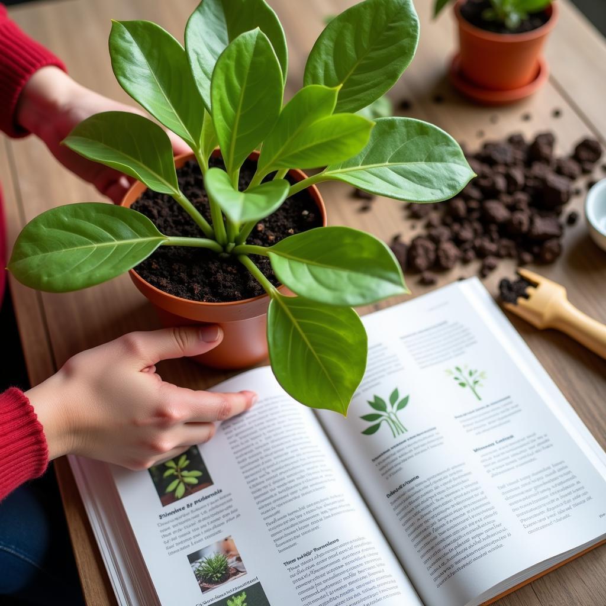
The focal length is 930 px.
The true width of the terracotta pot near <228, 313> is 147 millimeters.
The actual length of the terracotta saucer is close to 95 millimeters.
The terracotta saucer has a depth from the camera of 980 millimeters.
